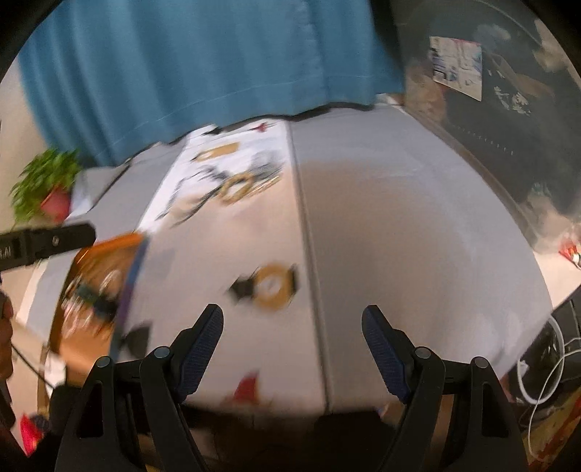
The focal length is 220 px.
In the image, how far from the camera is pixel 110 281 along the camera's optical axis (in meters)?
0.280

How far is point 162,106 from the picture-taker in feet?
1.595

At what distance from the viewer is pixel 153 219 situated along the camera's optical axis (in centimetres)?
36.0

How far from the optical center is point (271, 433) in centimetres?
14.0

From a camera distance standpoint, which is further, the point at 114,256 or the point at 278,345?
the point at 114,256

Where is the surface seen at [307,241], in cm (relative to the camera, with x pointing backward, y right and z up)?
(-26.6, 2.0, 0.5)

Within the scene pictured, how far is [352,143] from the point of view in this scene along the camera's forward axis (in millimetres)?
407

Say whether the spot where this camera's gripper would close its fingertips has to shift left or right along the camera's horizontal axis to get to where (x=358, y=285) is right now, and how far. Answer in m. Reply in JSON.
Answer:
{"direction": "right", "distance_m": 0.068}

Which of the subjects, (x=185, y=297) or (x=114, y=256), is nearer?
(x=185, y=297)

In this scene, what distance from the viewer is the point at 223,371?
0.182 meters

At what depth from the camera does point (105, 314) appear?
0.774 ft

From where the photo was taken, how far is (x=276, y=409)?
155 mm

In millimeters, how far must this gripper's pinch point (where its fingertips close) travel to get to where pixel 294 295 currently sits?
95

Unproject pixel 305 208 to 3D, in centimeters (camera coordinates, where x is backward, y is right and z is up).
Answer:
(-30.3, 2.0, 5.1)

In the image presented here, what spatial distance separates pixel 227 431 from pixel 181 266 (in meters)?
0.212

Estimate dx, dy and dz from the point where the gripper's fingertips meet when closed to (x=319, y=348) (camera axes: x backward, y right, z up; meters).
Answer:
(-0.056, 0.025, -0.056)

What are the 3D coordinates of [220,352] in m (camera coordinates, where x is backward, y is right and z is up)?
(-0.196, -0.070, -0.105)

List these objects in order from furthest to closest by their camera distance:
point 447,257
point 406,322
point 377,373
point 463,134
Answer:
point 463,134 > point 447,257 > point 406,322 > point 377,373

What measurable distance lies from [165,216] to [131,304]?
174 millimetres

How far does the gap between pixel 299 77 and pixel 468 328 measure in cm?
57.9

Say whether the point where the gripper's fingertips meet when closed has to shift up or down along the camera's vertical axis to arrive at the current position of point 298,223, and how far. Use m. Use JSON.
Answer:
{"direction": "up", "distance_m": 0.065}

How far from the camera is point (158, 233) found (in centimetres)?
33.0

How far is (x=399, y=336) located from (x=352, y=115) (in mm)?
594

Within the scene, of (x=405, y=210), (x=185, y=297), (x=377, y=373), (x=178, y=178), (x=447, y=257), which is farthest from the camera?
(x=178, y=178)

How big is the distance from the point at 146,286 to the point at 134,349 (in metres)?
0.094

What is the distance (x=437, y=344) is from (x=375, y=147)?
14.33 inches
